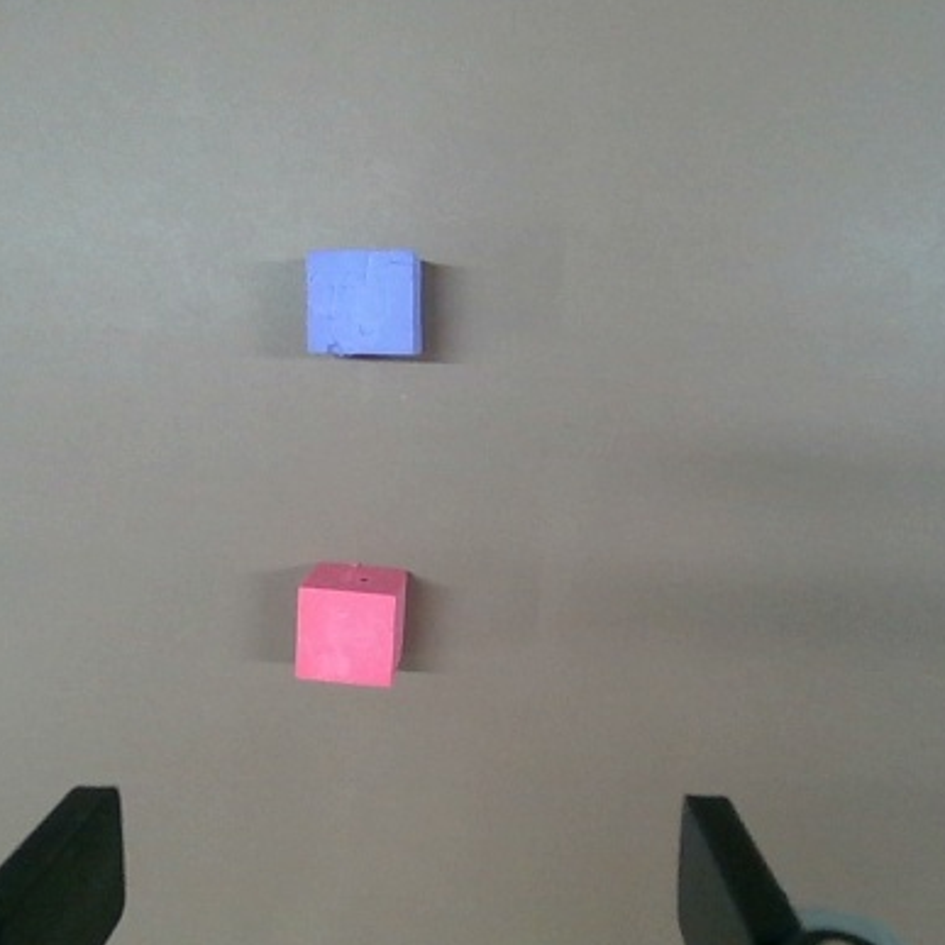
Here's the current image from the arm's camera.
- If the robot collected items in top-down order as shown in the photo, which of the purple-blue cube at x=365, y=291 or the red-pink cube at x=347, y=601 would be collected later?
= the red-pink cube
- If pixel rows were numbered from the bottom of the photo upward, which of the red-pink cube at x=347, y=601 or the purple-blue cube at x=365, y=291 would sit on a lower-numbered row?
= the red-pink cube
